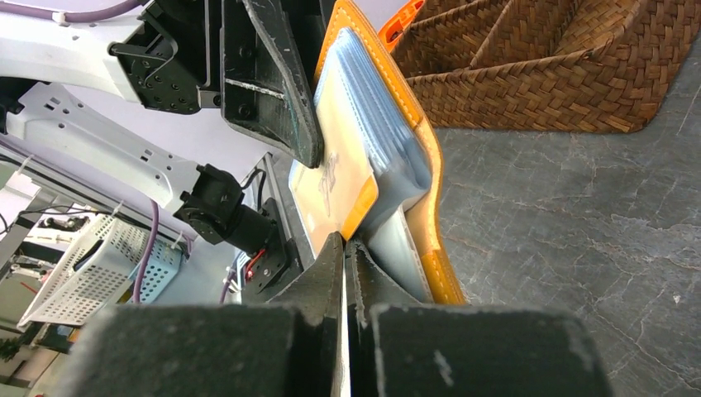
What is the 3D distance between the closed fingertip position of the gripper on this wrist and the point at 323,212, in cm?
1.5

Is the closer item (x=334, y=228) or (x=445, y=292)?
(x=445, y=292)

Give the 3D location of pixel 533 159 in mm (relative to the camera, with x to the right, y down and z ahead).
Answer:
(156, -34, 300)

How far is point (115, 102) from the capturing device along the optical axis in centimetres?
68.3

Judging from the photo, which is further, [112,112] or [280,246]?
[112,112]

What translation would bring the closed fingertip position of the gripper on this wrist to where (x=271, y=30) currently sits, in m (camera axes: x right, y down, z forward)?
(-0.033, -0.092, 0.008)

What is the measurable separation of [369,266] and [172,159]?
0.440 m

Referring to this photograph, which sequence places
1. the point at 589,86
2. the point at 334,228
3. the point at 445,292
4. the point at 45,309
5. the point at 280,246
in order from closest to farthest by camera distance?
1. the point at 445,292
2. the point at 334,228
3. the point at 589,86
4. the point at 280,246
5. the point at 45,309

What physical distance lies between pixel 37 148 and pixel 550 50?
2.820ft

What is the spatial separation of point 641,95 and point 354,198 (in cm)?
23.1

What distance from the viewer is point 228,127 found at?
0.778 meters

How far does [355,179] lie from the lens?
121mm

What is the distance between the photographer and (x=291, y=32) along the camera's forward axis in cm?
16.1

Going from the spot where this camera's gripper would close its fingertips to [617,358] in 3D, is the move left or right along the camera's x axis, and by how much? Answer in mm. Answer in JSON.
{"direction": "right", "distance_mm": 148}

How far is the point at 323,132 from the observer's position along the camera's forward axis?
0.144m

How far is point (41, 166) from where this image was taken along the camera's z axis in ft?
2.239

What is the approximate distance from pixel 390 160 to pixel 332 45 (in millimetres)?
52

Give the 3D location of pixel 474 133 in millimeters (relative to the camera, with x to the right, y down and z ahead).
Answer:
(129, -68, 368)

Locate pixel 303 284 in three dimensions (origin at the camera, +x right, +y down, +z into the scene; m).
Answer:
(-0.011, 0.022, 0.091)

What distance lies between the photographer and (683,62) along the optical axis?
0.253 meters

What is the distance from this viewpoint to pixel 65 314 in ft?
2.481

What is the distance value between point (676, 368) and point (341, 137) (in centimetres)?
20.0

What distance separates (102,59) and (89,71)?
0.095 ft

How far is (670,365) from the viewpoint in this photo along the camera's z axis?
17.7 cm

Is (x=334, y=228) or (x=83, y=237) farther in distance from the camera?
(x=83, y=237)

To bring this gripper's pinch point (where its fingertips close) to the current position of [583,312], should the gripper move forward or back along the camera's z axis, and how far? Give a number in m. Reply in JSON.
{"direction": "forward", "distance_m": 0.065}

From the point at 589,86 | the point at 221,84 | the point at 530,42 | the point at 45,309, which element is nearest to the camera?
the point at 221,84
